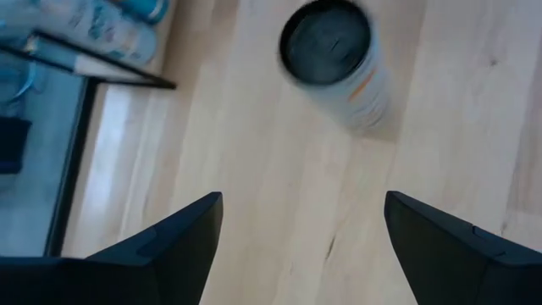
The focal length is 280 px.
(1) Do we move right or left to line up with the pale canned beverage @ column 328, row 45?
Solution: Going by the photo, right.
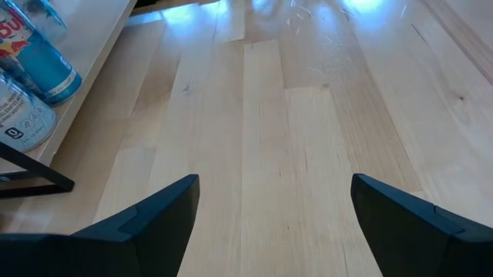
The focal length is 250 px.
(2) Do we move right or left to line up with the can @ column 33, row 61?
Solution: Going by the photo, left.
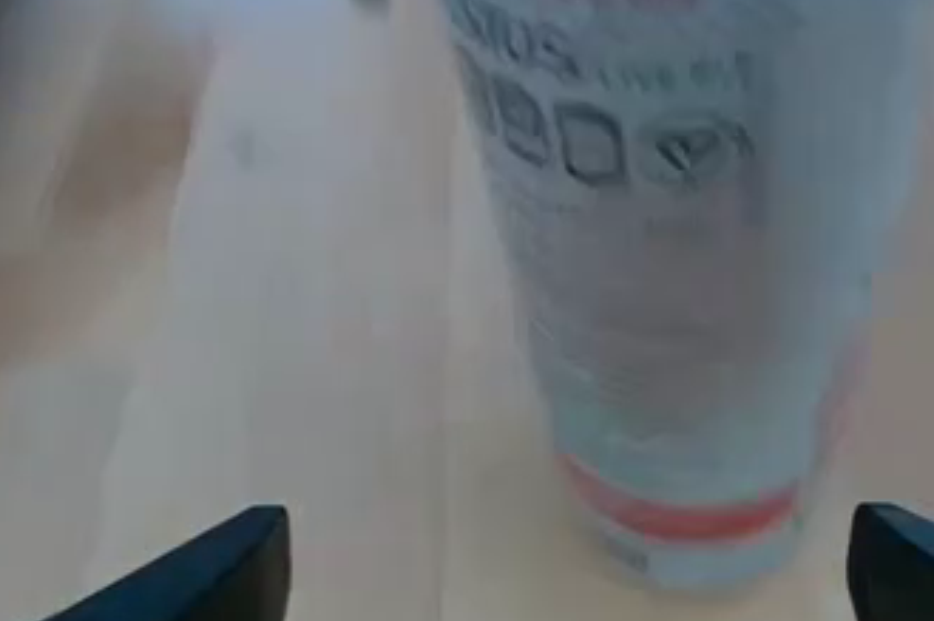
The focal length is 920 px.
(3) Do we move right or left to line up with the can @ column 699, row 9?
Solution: Going by the photo, right.
